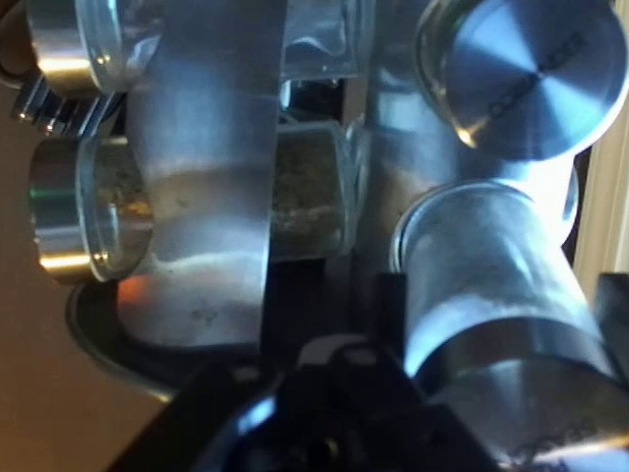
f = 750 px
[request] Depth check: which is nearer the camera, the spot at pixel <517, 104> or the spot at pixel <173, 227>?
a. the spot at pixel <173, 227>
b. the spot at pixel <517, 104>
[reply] b
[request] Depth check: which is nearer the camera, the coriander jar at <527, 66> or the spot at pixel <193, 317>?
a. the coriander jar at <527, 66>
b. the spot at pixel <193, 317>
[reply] a
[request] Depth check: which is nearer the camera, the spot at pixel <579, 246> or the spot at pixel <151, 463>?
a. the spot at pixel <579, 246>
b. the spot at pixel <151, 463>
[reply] b
